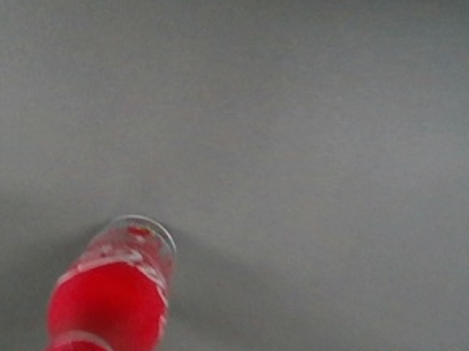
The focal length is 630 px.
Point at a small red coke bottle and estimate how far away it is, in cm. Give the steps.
Position in the image: (107, 306)
Edges: (47, 312), (158, 338)
Size in pixels = √((158 - 47)² + (338 - 312)²) = 114 px
Real size ≈ 4.6 cm
Depth = focal length · real size / size in pixels = 630 · 4.6 / 114 = 25.4 cm
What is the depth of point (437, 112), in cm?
36.2
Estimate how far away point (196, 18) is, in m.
0.35
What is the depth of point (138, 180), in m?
0.37
